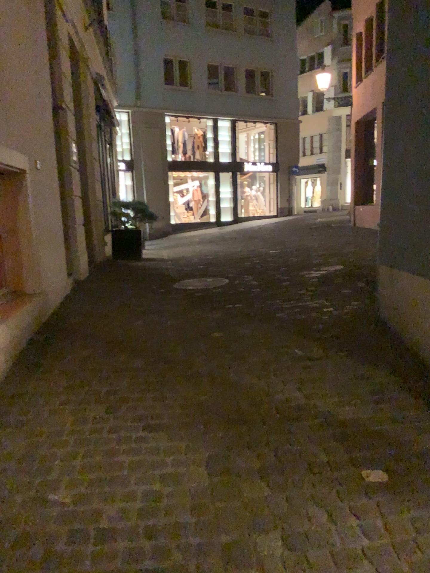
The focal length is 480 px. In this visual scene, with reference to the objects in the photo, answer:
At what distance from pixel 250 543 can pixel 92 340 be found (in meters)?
2.31

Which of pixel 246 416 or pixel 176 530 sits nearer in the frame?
pixel 176 530

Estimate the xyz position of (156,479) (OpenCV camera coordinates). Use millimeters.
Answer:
(-254, 882, 2111)

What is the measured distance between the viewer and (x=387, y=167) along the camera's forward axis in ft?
11.8

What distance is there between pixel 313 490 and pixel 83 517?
951 millimetres

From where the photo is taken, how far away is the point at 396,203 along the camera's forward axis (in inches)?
141

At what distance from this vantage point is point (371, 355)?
330 centimetres

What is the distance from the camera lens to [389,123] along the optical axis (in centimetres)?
349

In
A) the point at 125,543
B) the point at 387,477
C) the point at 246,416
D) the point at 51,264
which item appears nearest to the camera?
the point at 125,543

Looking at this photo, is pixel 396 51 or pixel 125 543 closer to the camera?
pixel 125 543

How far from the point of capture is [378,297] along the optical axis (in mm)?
3891

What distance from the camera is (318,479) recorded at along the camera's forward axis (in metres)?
2.09

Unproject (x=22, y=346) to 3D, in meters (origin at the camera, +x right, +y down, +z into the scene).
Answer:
(-1.40, 0.49, 3.49)

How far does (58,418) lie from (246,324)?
1.89 metres

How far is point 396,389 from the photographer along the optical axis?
9.35ft

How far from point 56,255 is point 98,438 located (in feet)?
9.12

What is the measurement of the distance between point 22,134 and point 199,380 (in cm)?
240

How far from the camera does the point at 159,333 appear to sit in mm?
3912

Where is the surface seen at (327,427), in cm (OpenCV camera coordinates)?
(59, 77, 248)

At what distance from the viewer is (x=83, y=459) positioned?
88.1 inches

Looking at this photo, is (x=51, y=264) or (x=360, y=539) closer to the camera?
(x=360, y=539)

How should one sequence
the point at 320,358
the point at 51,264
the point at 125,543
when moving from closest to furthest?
the point at 125,543 → the point at 320,358 → the point at 51,264

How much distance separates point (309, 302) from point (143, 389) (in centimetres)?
212
